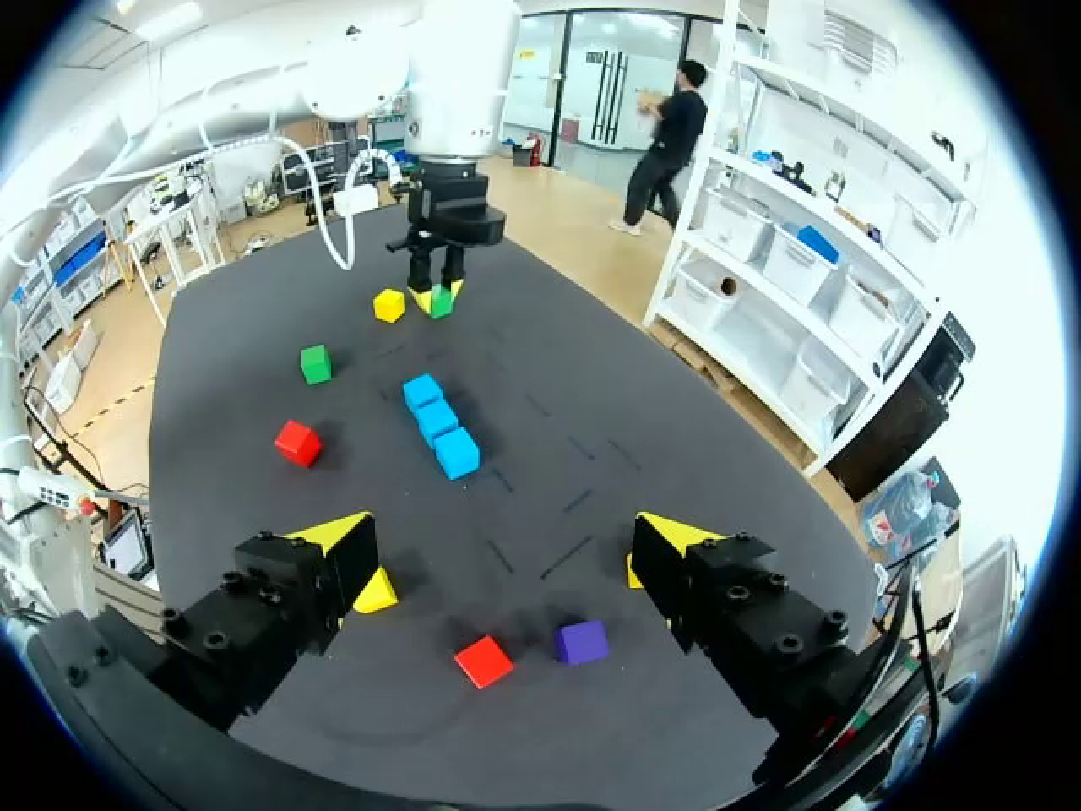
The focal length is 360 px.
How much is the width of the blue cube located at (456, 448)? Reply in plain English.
Close to 35 millimeters.
